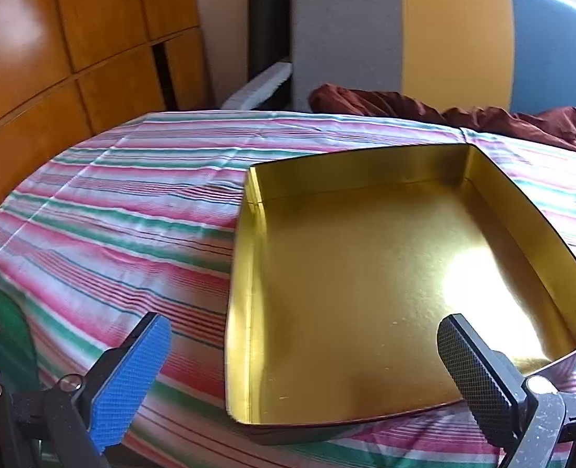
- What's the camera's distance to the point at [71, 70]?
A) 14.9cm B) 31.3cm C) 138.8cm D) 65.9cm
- D)
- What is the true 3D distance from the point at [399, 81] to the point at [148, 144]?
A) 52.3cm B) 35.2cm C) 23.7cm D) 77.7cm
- D)
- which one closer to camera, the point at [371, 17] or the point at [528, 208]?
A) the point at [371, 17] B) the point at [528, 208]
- B)
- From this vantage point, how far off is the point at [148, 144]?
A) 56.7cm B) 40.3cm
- A)
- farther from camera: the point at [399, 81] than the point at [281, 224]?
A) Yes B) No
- A)
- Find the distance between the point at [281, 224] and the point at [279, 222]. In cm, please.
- 0.3cm
